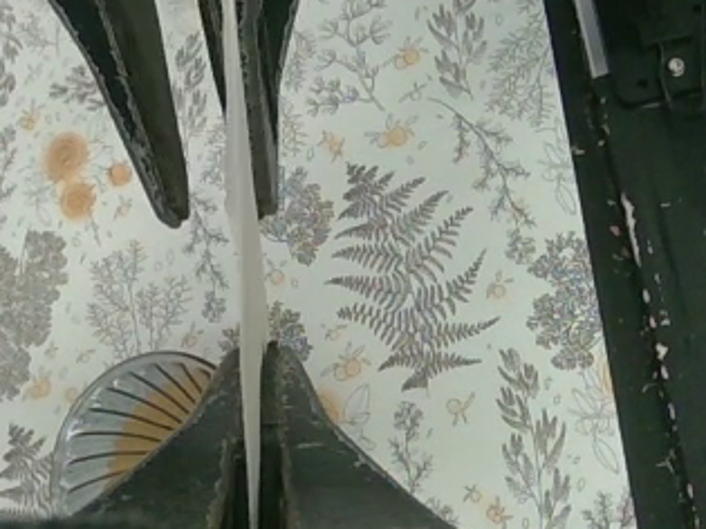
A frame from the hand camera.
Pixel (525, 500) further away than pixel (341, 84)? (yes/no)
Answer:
No
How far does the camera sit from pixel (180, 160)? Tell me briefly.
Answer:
The camera is separated from pixel (180, 160) by 18 cm.
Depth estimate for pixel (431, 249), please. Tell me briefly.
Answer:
Along the camera's viewing axis, pixel (431, 249) is 55 cm out.
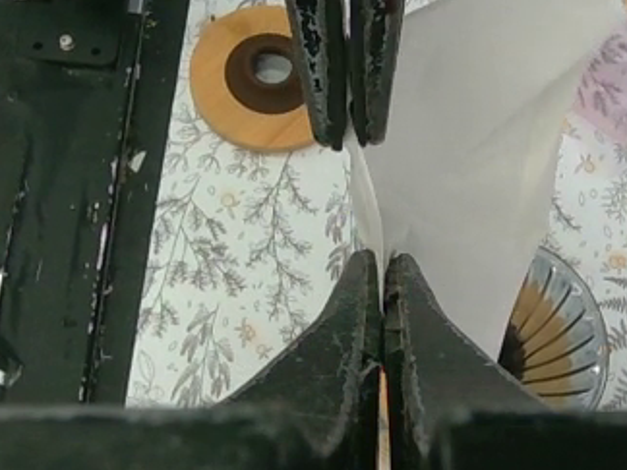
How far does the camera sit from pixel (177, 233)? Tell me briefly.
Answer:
The camera is separated from pixel (177, 233) by 54 cm.
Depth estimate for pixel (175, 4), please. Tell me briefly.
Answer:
Along the camera's viewing axis, pixel (175, 4) is 59 cm out.
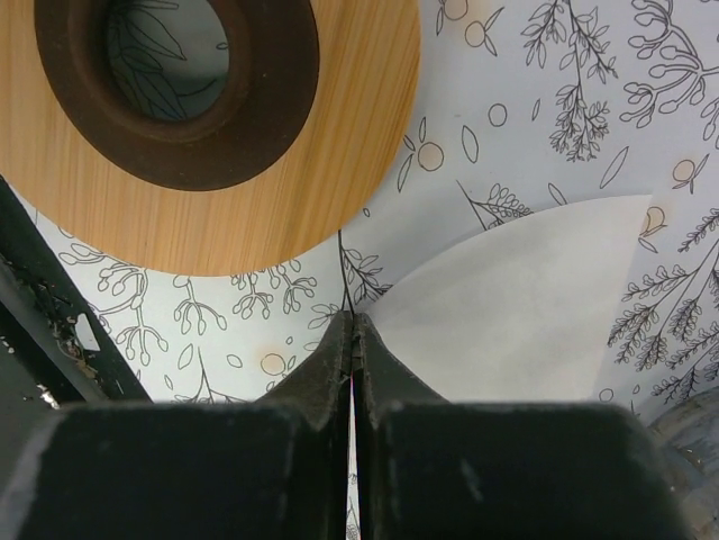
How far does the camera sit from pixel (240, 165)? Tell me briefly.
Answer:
The camera is separated from pixel (240, 165) by 12 cm.
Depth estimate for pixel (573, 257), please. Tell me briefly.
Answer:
Along the camera's viewing axis, pixel (573, 257) is 15 cm out.
